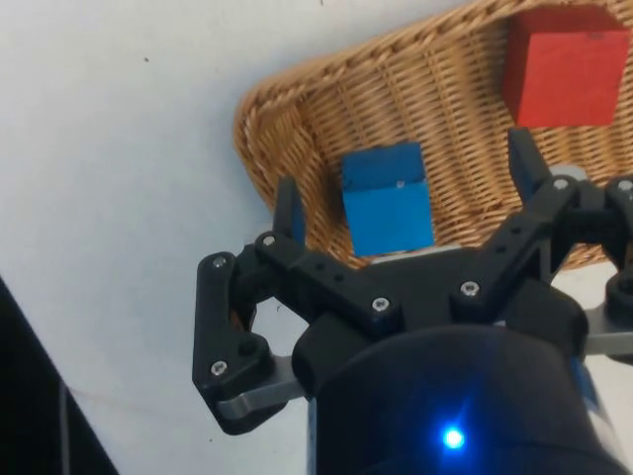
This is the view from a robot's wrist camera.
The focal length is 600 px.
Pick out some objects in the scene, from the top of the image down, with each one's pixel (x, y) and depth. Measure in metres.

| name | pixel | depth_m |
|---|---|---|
| red cube | [564, 65] | 0.302 |
| brown wicker basket | [434, 82] | 0.364 |
| blue cube | [387, 201] | 0.354 |

